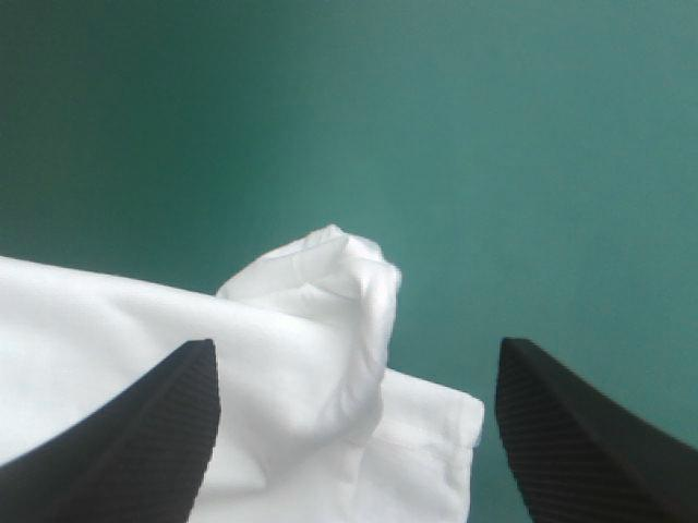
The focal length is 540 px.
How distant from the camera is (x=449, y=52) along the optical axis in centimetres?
24.0

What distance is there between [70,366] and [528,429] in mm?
176

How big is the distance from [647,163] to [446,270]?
9.4cm

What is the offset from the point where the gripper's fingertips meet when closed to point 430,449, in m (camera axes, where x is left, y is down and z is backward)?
(-0.028, 0.045, -0.074)

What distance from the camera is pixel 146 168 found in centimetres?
23.0

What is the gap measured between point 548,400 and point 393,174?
143 millimetres

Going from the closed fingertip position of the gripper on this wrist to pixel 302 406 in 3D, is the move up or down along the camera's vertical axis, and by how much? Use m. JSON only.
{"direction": "down", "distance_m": 0.031}

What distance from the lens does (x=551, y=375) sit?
0.326 feet

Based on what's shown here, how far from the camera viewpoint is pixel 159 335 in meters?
0.209

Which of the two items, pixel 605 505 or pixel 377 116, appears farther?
pixel 377 116

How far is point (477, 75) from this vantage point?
237mm

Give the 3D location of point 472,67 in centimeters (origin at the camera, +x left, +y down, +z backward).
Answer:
(-5.5, -7.4, -23.8)

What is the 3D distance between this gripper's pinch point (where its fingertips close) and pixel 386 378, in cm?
8.3

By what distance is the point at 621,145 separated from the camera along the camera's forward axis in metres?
0.225

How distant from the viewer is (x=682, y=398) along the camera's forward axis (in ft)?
0.651

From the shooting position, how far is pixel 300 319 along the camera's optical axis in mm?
206

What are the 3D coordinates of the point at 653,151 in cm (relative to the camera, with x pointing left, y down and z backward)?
(-12.6, -3.5, -22.4)

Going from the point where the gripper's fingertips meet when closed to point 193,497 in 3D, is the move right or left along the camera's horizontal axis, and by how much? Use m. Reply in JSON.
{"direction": "left", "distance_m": 0.032}

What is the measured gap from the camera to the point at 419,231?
21.9cm

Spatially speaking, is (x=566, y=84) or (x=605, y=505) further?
(x=566, y=84)

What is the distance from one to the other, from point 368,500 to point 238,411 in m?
0.056

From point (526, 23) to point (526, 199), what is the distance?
3.30 inches

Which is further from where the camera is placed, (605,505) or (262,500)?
(262,500)

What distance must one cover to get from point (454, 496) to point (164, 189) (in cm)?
16.4

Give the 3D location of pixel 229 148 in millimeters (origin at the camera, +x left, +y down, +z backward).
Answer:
(51, -38, -232)
